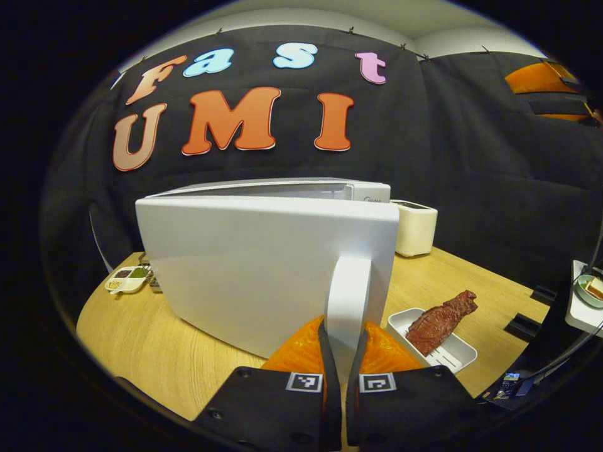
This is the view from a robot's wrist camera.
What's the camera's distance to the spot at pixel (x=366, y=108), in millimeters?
754 millimeters
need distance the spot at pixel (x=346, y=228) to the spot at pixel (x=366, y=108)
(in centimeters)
91.8 centimeters
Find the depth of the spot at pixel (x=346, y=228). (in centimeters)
12.8 centimeters
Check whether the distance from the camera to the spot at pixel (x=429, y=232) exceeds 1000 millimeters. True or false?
false
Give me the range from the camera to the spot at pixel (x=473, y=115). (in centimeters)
60.4 centimeters
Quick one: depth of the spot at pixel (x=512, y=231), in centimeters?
53.0 centimeters
